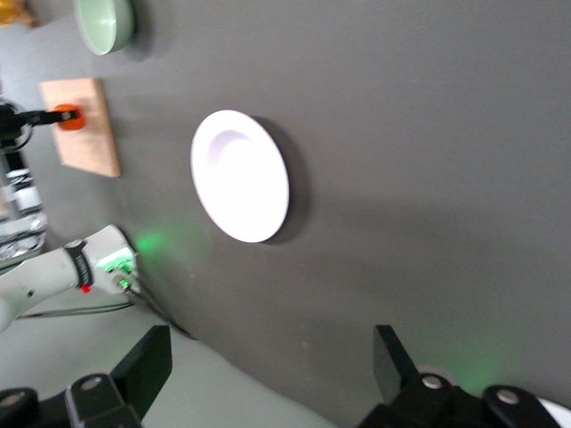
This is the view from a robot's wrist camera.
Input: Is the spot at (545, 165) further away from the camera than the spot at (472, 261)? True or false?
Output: False
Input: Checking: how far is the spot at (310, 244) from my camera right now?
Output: 55.4 cm
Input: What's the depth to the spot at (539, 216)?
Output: 34.7 cm
